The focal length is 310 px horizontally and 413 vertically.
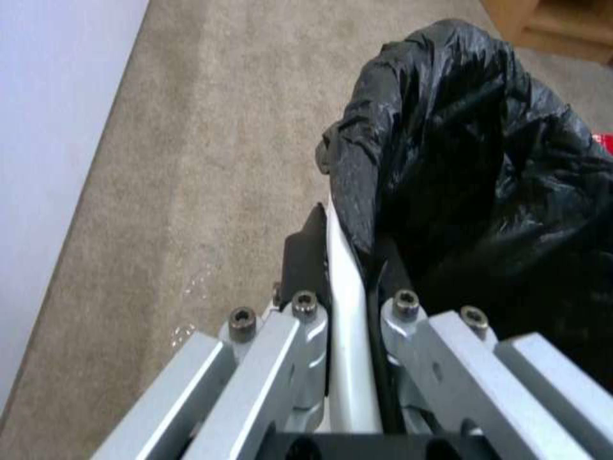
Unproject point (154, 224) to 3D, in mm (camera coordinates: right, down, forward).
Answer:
(-247, -6, 507)

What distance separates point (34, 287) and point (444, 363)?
19.53 inches

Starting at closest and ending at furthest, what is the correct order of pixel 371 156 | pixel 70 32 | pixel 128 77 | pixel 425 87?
pixel 371 156 < pixel 425 87 < pixel 70 32 < pixel 128 77

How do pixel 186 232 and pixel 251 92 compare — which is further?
pixel 251 92

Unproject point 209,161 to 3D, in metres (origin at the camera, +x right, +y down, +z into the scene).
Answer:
(-0.182, -0.096, 0.587)

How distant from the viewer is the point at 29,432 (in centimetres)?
35.9

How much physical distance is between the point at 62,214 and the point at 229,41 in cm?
49.1

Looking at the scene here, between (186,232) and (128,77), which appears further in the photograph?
(128,77)

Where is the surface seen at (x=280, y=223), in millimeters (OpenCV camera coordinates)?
(-45, -8, 552)

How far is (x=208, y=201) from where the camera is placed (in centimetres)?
54.6

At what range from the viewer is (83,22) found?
1.577 feet

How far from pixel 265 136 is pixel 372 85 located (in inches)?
20.85

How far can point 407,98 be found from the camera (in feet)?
0.472

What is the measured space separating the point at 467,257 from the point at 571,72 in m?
1.200

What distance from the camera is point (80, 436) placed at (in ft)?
1.199

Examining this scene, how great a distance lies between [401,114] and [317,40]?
0.776 meters

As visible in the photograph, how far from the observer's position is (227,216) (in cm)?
54.0

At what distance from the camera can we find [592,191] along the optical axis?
17.7 cm

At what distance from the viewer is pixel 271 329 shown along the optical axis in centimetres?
8.2

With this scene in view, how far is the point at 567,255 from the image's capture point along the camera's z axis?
189mm

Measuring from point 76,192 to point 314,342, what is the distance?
0.535 m

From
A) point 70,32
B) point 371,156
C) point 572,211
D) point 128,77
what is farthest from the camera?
point 128,77

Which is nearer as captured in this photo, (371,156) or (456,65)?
(371,156)
